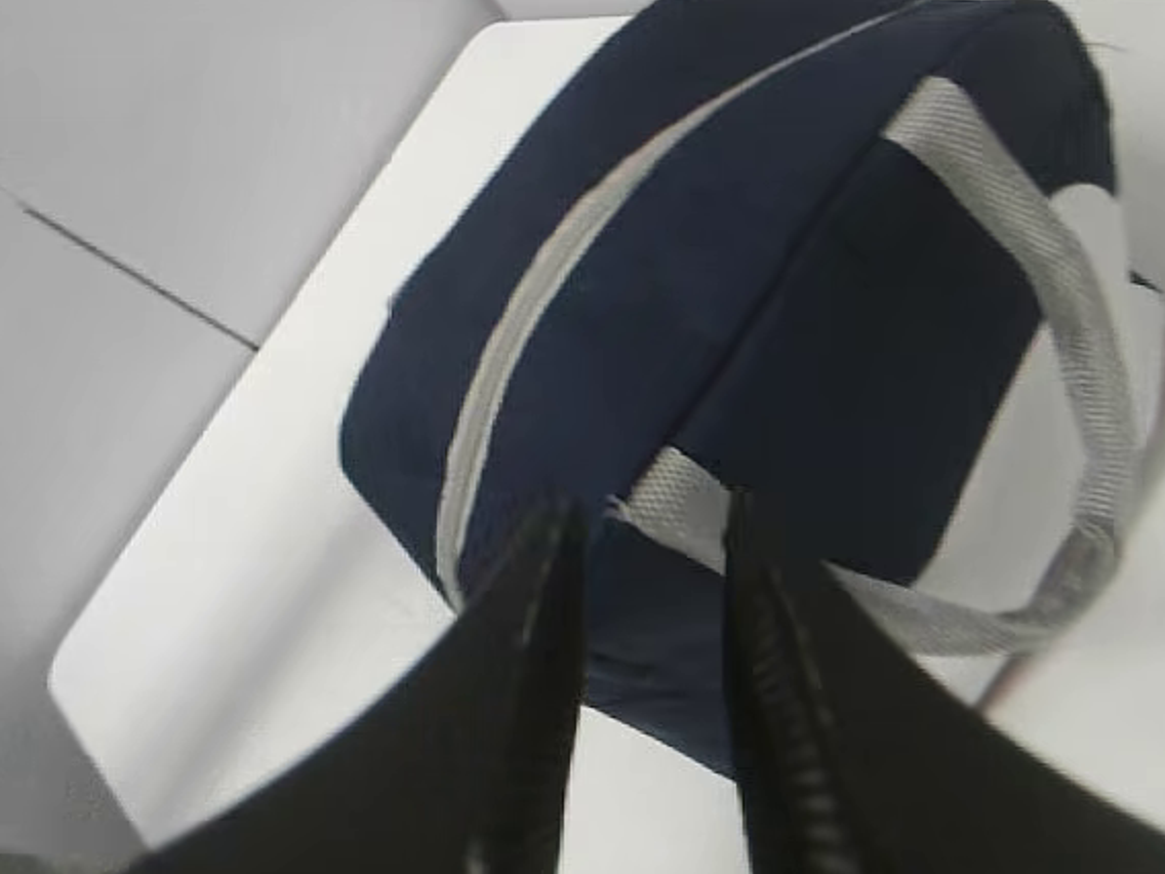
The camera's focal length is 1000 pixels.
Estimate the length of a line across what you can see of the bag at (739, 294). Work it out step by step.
Actual size ≈ 20.5 cm
Edges: (532, 128), (1101, 586)
Apparent size = √((1101 − 532)² + (586 − 128)²) = 730 px
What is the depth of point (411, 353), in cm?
29.3
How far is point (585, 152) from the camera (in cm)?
28.5
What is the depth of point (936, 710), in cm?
7.5
